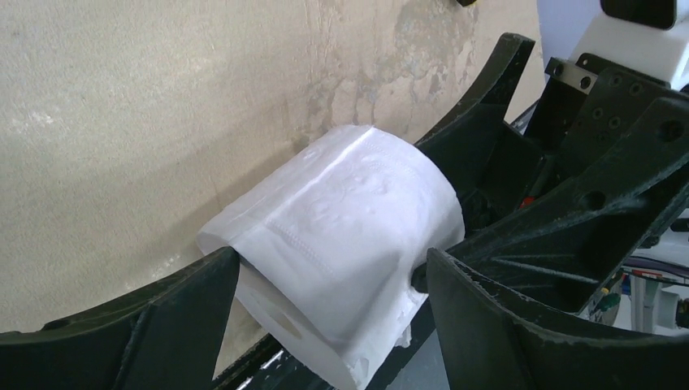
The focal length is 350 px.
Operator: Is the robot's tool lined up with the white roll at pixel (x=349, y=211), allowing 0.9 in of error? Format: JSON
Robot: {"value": true}
